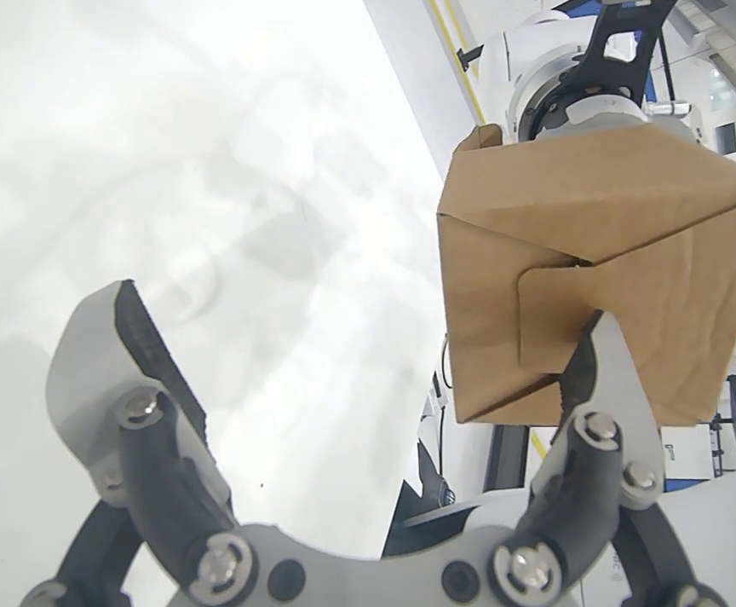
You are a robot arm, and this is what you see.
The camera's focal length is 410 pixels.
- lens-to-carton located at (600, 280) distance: 10.9 cm
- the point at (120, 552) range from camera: 7.9 cm
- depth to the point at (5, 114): 21.0 cm
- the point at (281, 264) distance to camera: 36.5 cm
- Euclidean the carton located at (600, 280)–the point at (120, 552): 12.8 cm
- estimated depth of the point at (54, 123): 22.9 cm
